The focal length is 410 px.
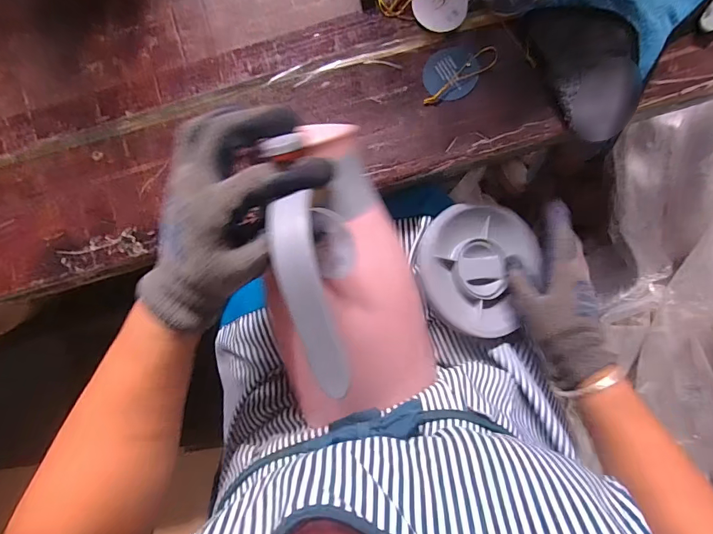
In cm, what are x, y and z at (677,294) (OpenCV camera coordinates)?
(38.4, 3.3, 47.1)

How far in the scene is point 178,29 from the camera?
398mm

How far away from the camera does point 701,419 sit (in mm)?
487

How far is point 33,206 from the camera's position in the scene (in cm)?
41.2

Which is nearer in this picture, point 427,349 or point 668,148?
point 427,349

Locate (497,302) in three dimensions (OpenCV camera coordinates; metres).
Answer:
(0.144, 0.036, 0.409)

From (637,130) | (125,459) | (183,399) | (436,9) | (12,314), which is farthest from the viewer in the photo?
(12,314)

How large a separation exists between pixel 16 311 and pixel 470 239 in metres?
1.194

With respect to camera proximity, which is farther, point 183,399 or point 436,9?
point 436,9

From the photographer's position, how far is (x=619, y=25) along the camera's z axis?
0.355m

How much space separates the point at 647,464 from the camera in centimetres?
32.9

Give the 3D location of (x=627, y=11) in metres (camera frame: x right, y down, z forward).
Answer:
(0.247, -0.233, 0.353)

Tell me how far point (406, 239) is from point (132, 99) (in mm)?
303

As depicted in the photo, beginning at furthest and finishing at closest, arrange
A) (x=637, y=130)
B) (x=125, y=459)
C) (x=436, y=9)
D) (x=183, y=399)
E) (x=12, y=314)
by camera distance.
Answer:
(x=12, y=314), (x=637, y=130), (x=436, y=9), (x=183, y=399), (x=125, y=459)

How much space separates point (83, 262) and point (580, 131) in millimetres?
486

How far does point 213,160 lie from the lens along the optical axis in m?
0.264

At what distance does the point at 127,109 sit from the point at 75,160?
2.77 inches

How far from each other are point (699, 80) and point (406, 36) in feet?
0.909

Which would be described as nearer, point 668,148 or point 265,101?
point 265,101

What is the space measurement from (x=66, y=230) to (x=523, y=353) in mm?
472

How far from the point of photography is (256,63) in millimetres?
392

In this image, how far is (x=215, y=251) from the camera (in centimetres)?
26.6

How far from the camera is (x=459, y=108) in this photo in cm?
38.2
